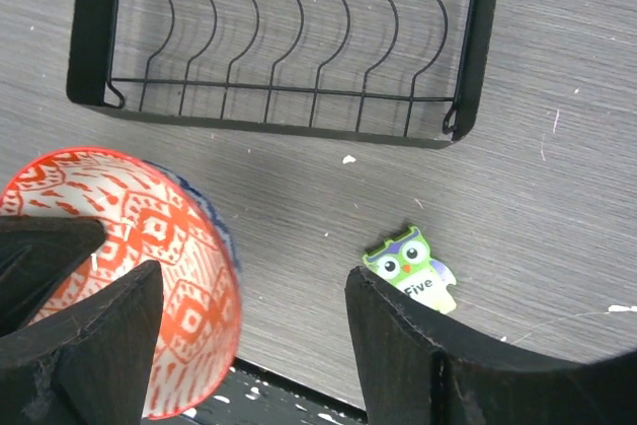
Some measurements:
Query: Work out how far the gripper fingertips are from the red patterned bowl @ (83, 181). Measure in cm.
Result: 9
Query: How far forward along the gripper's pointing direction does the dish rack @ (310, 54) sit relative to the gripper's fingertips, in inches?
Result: 10
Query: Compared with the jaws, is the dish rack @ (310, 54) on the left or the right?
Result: right
